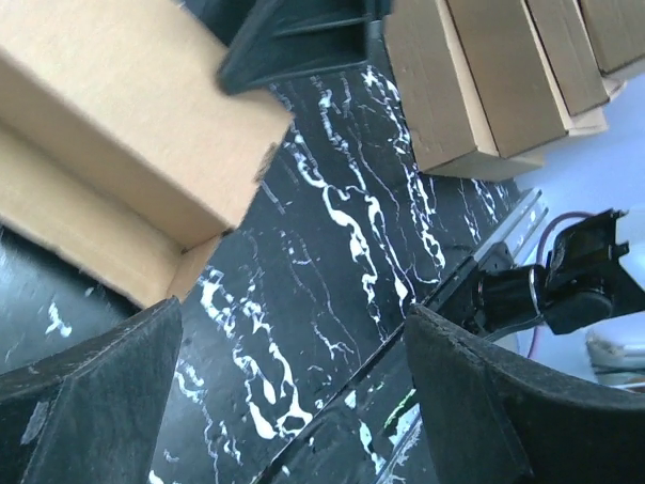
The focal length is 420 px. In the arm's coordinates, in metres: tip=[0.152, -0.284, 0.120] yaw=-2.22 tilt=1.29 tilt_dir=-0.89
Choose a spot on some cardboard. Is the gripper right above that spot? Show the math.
Cardboard: pixel (451, 136)
Spot straight below the gripper: (167, 342)
Error right in the picture ≈ 0.245 m
Error up in the picture ≈ 0.217 m
Picture right, in the arm's axes = (cos(yaw), sin(yaw)) = (cos(-2.22), sin(-2.22)) = (-0.605, -0.797)
Picture up, in the arm's axes = (-sin(yaw), cos(yaw)) = (0.797, -0.605)
Move = error right × picture right + error up × picture up = 0.245 × (-0.605, -0.797) + 0.217 × (0.797, -0.605) = (0.025, -0.327) m
Goal = tip + move = (0.152, -0.284) + (0.025, -0.327) = (0.177, -0.611) m
Length of the move = √(0.025² + (-0.327)²) = 0.328 m
Lined up (within 0.02 m)? 0.328 ≥ 0.02, so no
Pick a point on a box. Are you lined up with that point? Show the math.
Box: pixel (615, 21)
Spot straight below the gripper: (167, 342)
Error right in the picture ≈ 0.283 m
Error up in the picture ≈ 0.275 m
Picture right, in the arm's axes = (cos(yaw), sin(yaw)) = (cos(-2.22), sin(-2.22)) = (-0.605, -0.797)
Picture up, in the arm's axes = (-sin(yaw), cos(yaw)) = (0.797, -0.605)
Move = error right × picture right + error up × picture up = 0.283 × (-0.605, -0.797) + 0.275 × (0.797, -0.605) = (0.048, -0.392) m
Goal = tip + move = (0.152, -0.284) + (0.048, -0.392) = (0.200, -0.676) m
Length of the move = √(0.048² + (-0.392)²) = 0.395 m
Lined up (within 0.02 m)? 0.395 ≥ 0.02, so no
